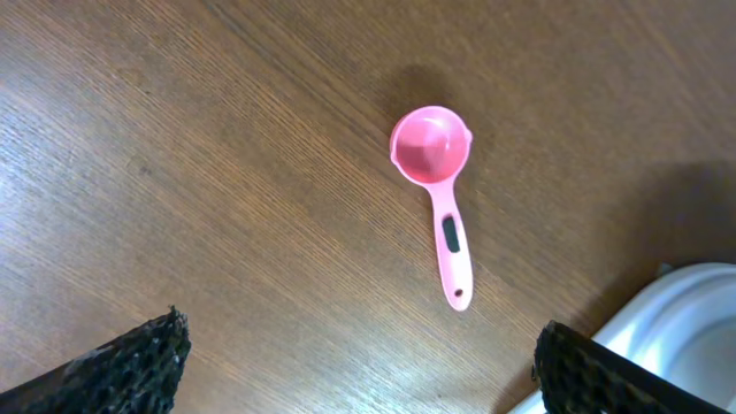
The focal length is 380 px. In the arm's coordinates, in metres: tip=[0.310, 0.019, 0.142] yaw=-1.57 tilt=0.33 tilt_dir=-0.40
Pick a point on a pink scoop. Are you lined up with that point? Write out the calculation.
Pink scoop: pixel (430, 136)
Going straight down, the gripper lands at: (335, 224)
Offset right in the image: about 0.059 m
Offset up in the image: about 0.057 m
Image right, in the arm's axes = (cos(yaw), sin(yaw)) = (cos(-1.57), sin(-1.57)) = (0.001, -1.000)
Image up, in the arm's axes = (-sin(yaw), cos(yaw)) = (1.000, 0.001)
Move = offset right * image right + offset up * image up = 0.059 * (0.001, -1.000) + 0.057 * (1.000, 0.001) = (0.057, -0.059) m
New position = tip + move = (0.310, 0.019) + (0.057, -0.059) = (0.367, -0.040) m
Distance to move = sqrt(0.057^2 + (-0.059)^2) = 0.082 m
Lined up (within 0.02 m)? 0.082 >= 0.02, so no
